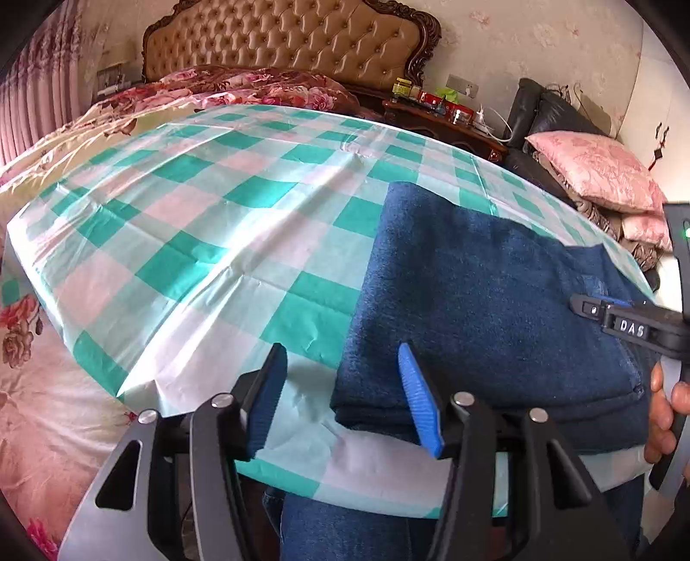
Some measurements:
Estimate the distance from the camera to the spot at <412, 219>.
19.2 centimeters

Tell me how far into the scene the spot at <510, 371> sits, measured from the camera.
13.0 centimeters

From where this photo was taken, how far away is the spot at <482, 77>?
97.9 centimeters

